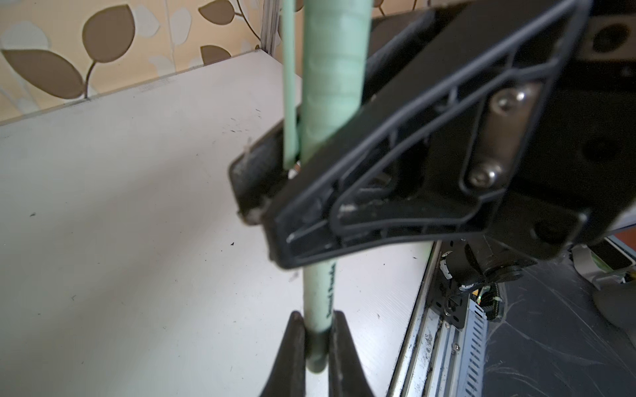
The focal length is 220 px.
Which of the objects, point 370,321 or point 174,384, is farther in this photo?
point 370,321

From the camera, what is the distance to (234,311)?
303 millimetres

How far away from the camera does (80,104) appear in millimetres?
415

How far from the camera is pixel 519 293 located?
0.454m

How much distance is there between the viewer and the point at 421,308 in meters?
0.382

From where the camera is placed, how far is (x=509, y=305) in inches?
16.96

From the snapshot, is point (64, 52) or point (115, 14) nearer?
point (64, 52)

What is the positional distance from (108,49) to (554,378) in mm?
984

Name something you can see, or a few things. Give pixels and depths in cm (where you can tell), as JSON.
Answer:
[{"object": "clip", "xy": [290, 85]}, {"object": "pale green pen", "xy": [318, 291], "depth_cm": 7.1}]

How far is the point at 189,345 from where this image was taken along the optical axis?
272 mm

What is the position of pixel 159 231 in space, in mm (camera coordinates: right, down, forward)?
(-237, 48, 332)

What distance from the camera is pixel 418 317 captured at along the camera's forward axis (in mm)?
371

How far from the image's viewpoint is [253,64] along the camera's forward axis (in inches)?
25.80

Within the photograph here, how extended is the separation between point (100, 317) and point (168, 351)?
0.292 ft

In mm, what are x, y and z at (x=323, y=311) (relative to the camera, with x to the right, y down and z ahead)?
(2, 36, 76)

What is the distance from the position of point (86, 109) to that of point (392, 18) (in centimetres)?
57.6

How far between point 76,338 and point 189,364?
125 millimetres

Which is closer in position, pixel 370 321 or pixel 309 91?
pixel 309 91
